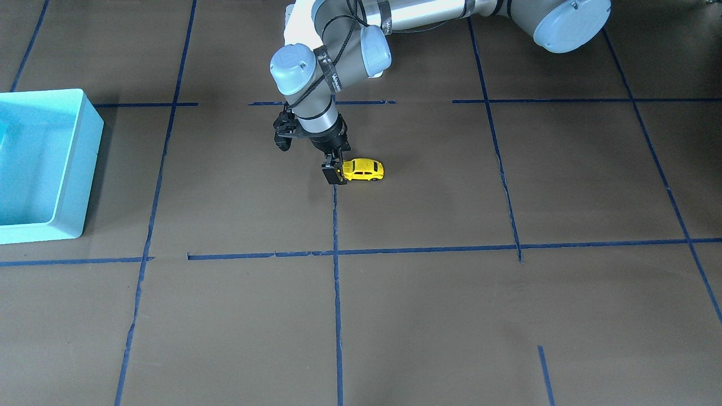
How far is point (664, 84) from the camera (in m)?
1.072
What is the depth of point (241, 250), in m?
0.825
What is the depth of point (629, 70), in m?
1.080
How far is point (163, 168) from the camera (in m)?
0.895
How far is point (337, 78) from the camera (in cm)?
64.4
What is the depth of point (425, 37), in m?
1.105
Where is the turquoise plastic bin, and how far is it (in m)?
(51, 140), 0.910 m
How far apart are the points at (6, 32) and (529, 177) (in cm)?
139.6
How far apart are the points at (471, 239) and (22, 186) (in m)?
0.992
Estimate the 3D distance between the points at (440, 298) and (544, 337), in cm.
21.7
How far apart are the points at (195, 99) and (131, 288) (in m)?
0.477
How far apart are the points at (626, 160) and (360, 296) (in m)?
0.741
